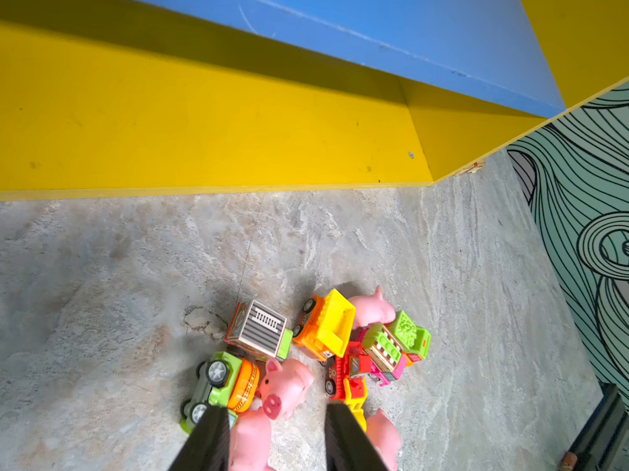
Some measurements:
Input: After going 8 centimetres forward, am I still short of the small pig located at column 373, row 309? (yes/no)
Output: Yes
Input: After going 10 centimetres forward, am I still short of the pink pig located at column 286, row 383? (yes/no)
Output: No
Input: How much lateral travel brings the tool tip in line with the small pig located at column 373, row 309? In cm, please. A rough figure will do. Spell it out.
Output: Right eight centimetres
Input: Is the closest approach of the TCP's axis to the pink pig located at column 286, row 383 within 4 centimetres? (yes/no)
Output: No
